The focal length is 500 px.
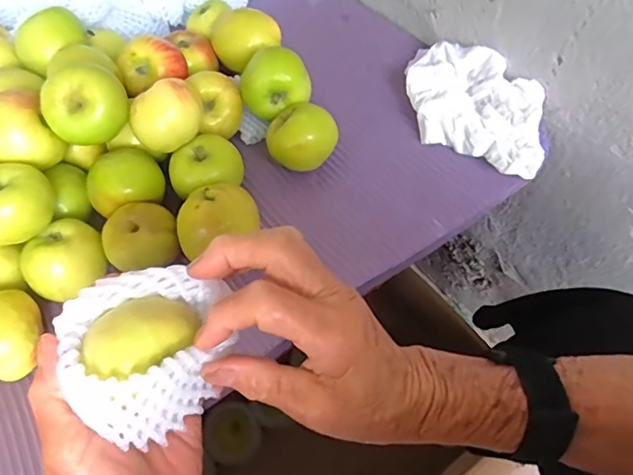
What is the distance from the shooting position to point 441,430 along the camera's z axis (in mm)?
257

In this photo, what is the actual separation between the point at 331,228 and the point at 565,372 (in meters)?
0.209

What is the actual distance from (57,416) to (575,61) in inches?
17.82

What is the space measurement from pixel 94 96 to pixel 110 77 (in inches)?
0.87

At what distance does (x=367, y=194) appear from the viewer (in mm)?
450

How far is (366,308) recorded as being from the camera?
0.818 ft

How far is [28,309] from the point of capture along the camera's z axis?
0.360 meters

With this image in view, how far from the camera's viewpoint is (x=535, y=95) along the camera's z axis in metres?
0.470

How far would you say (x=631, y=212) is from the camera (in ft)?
1.535

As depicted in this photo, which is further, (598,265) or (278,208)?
(598,265)

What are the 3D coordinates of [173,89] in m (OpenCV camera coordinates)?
(-0.114, -0.117, 0.393)

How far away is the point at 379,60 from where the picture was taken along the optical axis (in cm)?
54.9

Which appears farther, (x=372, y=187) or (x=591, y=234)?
(x=591, y=234)

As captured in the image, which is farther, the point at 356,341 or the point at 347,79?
the point at 347,79

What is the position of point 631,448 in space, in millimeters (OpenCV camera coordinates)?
(154, 104, 258)

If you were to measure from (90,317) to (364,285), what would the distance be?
208 mm

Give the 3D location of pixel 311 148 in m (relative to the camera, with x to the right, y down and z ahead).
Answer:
(-0.005, -0.077, 0.437)

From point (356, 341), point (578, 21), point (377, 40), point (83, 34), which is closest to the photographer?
point (356, 341)

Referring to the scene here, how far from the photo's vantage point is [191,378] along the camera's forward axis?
0.759 feet

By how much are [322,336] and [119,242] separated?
0.227m

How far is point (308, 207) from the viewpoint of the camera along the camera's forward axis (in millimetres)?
442

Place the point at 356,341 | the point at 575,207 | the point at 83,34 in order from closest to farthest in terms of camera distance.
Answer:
1. the point at 356,341
2. the point at 83,34
3. the point at 575,207

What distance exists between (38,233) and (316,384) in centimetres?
26.5
